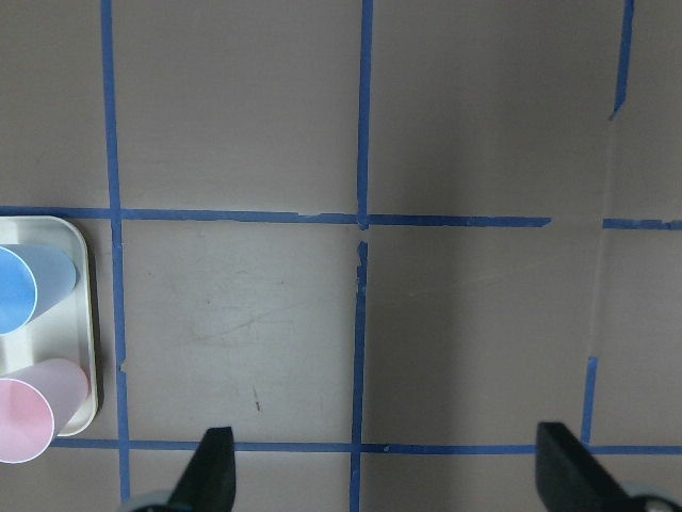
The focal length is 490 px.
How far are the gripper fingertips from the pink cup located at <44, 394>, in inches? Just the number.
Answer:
14.9
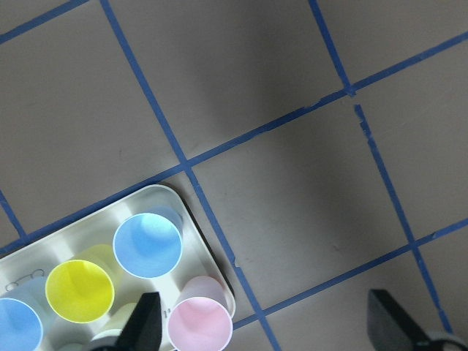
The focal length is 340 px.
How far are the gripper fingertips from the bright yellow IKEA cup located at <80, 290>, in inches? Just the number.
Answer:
13.9
